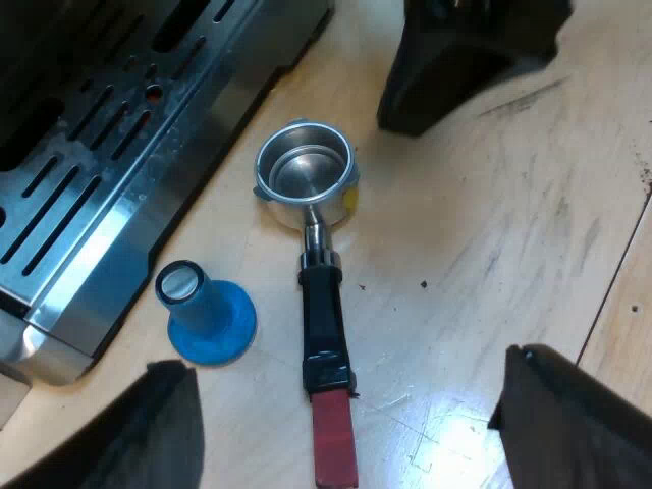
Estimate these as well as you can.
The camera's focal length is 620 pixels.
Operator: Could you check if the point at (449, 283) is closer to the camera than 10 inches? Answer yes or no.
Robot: No.
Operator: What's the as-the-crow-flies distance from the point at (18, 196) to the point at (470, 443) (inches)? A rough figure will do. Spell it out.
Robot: Eleven inches.
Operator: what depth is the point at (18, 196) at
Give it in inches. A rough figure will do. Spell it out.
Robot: Fourteen inches.
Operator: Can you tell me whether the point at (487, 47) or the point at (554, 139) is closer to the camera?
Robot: The point at (487, 47).
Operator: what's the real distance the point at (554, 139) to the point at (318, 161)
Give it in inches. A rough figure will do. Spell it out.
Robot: Six inches.
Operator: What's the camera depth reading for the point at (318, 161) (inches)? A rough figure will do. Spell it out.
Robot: Fifteen inches.
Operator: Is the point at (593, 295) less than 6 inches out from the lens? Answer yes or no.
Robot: No.
